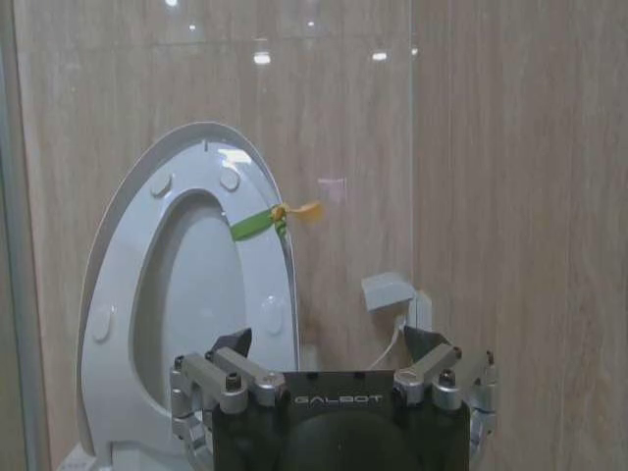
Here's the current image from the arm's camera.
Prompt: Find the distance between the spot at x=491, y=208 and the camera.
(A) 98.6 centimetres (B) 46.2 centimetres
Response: B

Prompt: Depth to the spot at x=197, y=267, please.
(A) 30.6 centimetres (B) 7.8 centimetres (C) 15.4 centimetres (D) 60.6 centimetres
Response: D

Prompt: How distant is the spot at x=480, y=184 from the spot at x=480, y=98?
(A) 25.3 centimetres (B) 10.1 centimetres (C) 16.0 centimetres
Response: B

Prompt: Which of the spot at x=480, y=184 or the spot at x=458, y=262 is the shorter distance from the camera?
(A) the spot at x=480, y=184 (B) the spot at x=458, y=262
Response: A

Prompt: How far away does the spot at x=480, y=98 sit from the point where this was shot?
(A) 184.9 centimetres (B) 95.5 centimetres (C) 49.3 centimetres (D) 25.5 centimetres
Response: C

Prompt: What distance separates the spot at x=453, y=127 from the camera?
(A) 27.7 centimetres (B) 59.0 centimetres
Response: B

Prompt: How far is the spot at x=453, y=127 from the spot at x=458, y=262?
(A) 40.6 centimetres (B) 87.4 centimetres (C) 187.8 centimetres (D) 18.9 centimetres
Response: D

